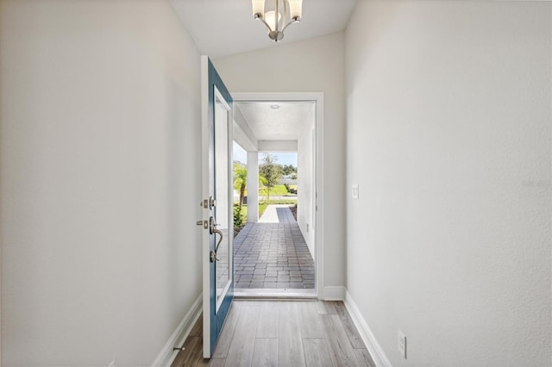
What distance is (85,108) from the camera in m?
1.07

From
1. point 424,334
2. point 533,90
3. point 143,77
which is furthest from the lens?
point 143,77

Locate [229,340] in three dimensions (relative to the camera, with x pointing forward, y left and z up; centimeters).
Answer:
(204, 35, -121)

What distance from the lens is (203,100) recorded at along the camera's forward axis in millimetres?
1826

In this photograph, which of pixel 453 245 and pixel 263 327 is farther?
pixel 263 327

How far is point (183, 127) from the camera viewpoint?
2148 mm

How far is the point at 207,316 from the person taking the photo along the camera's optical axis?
1.81 metres

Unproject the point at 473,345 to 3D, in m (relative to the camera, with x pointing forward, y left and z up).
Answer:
(0.93, -0.69, -0.57)

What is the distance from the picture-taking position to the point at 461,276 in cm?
98

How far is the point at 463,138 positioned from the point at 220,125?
187cm

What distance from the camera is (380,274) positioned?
1756 millimetres

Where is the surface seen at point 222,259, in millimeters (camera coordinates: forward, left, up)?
(2475, 493, -710)

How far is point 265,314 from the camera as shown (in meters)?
2.44

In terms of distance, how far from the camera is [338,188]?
273 cm

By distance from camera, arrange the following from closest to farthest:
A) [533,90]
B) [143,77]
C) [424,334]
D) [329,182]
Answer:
[533,90]
[424,334]
[143,77]
[329,182]

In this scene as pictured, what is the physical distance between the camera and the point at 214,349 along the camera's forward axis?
6.33ft

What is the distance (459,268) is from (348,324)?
1.55 metres

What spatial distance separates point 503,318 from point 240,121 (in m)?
5.06

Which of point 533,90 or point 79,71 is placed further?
point 79,71

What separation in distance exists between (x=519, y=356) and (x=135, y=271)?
159cm

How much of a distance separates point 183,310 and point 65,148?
1599 mm

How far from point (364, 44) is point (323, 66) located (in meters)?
0.69

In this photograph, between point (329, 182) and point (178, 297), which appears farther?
point (329, 182)
